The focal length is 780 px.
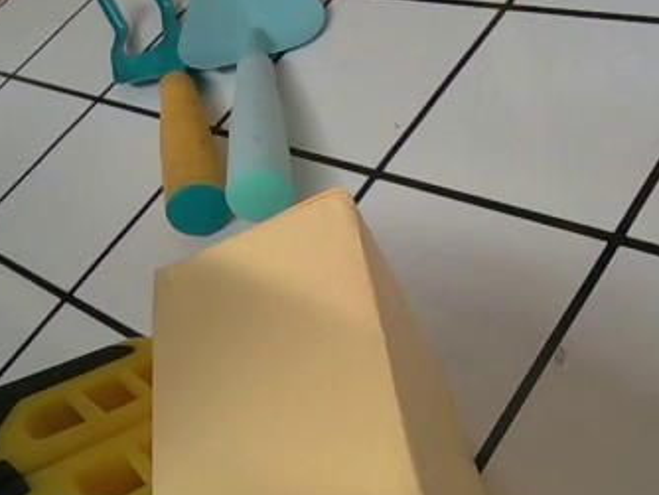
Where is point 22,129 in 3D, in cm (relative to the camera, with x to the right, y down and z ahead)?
(-16.9, -6.5, 44.7)

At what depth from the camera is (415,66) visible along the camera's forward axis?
0.336 m

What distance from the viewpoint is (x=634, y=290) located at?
22.4 cm

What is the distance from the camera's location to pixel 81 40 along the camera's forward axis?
0.488 m

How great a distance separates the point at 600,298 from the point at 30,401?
0.158 m

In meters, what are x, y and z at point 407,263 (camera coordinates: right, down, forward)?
(0.027, 0.006, 0.268)

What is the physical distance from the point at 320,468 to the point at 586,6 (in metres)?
0.266

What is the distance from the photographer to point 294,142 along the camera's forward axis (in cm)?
33.6

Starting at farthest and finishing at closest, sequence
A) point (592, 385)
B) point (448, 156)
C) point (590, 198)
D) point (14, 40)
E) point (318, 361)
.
point (14, 40) → point (448, 156) → point (590, 198) → point (592, 385) → point (318, 361)

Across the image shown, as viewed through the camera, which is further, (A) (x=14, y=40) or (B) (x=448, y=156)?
(A) (x=14, y=40)

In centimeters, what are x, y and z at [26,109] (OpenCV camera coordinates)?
(-17.2, -7.8, 46.0)

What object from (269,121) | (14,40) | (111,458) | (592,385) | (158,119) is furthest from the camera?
(14,40)

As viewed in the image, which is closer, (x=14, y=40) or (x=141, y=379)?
(x=141, y=379)

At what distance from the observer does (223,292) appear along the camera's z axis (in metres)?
0.134

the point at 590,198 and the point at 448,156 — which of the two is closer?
the point at 590,198

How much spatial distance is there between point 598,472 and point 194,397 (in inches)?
4.81

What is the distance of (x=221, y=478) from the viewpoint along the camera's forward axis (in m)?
0.110

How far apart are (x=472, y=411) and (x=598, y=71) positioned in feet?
0.470

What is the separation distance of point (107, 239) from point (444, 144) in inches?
6.07

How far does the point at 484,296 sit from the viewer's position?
9.65 inches

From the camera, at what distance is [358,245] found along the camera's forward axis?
131mm

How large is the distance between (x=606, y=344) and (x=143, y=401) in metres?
0.132

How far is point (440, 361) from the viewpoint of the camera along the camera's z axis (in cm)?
23.6
